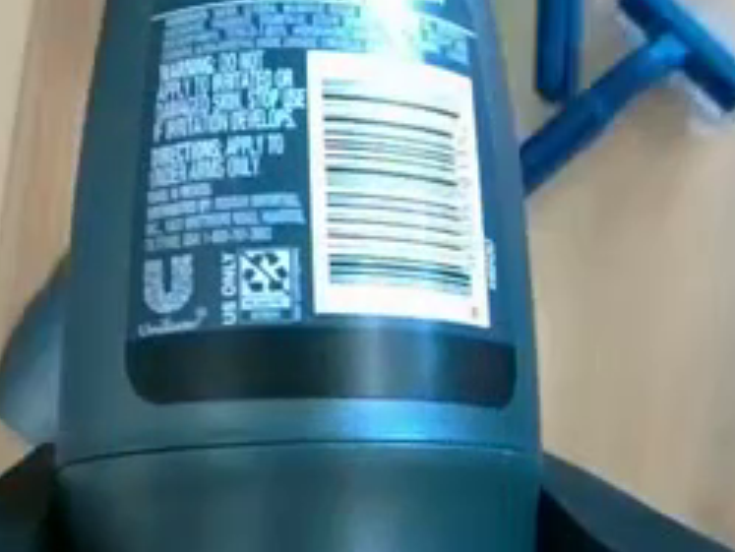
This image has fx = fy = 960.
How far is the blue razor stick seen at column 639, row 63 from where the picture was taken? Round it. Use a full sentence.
The camera depth at the blue razor stick seen at column 639, row 63 is 23 centimeters.

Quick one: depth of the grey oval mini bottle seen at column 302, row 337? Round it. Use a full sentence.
The grey oval mini bottle seen at column 302, row 337 has a depth from the camera of 7 centimeters.

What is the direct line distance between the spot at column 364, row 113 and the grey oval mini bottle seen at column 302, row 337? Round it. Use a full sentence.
The spot at column 364, row 113 and the grey oval mini bottle seen at column 302, row 337 are 2 centimeters apart.

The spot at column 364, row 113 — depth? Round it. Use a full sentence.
From the lens, the spot at column 364, row 113 is about 8 centimeters away.

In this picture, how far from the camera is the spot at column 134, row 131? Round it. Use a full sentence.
The depth of the spot at column 134, row 131 is 8 centimeters.

